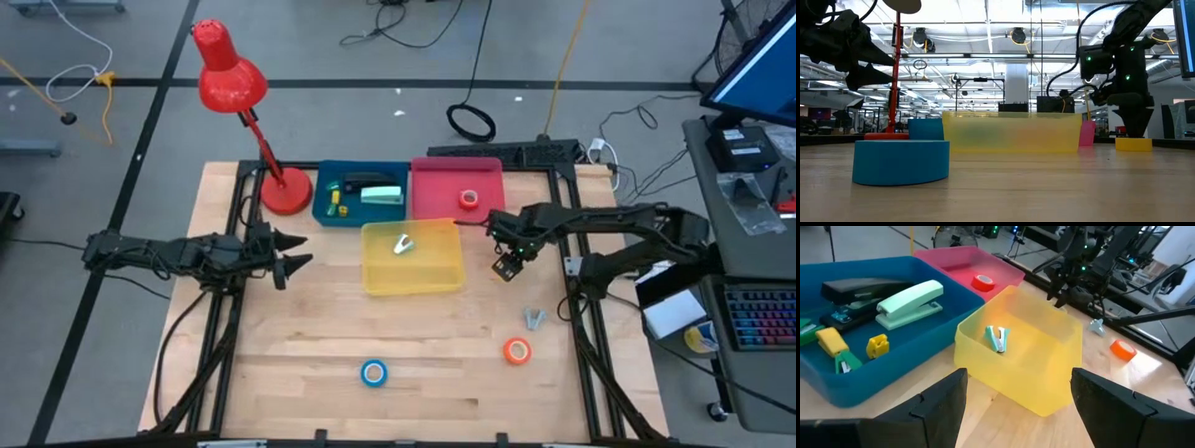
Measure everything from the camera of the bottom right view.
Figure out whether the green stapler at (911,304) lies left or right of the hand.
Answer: Left, I think.
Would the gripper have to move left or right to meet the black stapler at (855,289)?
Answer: Left, I think.
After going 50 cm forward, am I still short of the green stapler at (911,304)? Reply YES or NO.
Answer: NO
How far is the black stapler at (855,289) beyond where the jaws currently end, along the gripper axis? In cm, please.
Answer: Close to 17.9 cm.
